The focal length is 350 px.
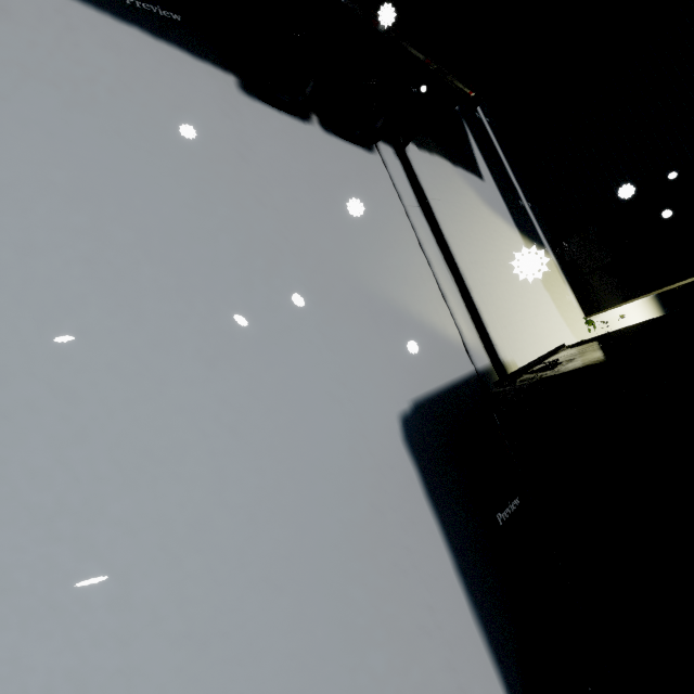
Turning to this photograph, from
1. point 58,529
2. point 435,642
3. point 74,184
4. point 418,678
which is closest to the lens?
point 58,529

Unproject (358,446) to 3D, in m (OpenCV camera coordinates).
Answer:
(0.13, 1.11, 3.89)

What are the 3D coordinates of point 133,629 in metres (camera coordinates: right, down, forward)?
(-1.47, 1.95, 2.39)

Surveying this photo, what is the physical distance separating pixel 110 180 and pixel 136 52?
190cm

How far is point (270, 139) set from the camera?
472 centimetres

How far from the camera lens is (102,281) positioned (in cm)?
301

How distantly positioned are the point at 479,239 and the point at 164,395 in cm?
601

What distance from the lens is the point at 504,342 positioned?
581 centimetres

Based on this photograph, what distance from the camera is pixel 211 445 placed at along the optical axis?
10.1ft

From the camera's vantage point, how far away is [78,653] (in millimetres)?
2219

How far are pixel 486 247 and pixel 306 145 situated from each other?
377 centimetres

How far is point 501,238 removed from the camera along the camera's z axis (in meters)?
7.20

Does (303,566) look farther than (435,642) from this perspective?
No

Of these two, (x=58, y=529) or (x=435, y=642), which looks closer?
(x=58, y=529)

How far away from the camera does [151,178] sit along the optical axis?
3570 mm

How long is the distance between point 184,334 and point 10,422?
1331 mm

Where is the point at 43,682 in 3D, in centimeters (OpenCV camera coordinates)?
(-184, 203, 210)

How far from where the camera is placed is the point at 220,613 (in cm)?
270

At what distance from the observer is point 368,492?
3.78 metres

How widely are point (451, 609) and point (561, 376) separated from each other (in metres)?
2.92

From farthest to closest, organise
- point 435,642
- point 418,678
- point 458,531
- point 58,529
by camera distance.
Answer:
point 458,531 → point 435,642 → point 418,678 → point 58,529

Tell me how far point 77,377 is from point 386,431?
3.07 m

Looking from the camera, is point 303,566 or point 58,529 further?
point 303,566
